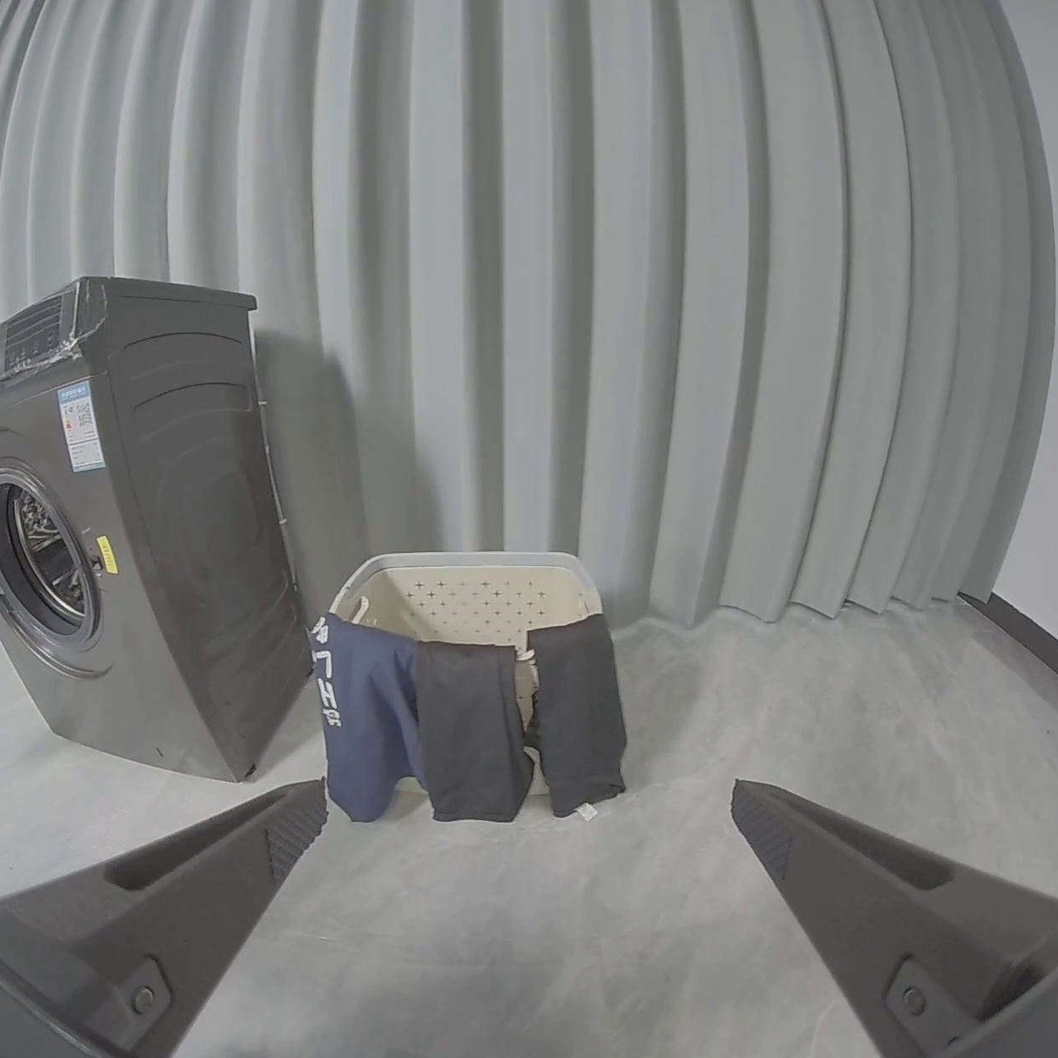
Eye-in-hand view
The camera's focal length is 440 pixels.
[INFO] the cloth at <474, 762> width across (mm): 134
[INFO] the garment at <576, 725> width, estimated (mm): 125
[INFO] the cloth at <474, 762>–the garment at <576, 725> distance (mm): 145
[INFO] distance from camera to the garment at <576, 725> (mm): 569
